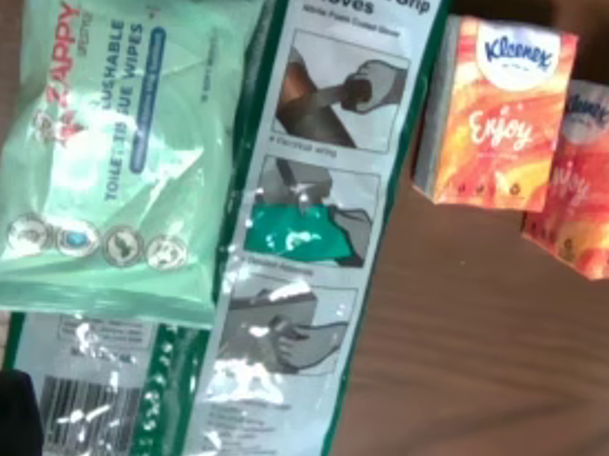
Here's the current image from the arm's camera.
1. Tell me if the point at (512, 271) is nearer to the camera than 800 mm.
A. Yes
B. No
A. Yes
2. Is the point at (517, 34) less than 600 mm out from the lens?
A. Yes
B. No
A. Yes
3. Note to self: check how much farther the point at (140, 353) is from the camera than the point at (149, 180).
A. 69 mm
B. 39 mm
B. 39 mm
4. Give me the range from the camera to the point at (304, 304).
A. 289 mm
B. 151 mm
A. 289 mm
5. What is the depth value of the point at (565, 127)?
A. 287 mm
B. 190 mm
A. 287 mm
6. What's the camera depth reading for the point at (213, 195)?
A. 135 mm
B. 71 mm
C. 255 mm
C. 255 mm
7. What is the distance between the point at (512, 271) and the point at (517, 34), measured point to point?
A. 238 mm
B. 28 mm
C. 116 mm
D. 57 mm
C. 116 mm
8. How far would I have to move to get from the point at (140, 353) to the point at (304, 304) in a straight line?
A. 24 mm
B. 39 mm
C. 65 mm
C. 65 mm
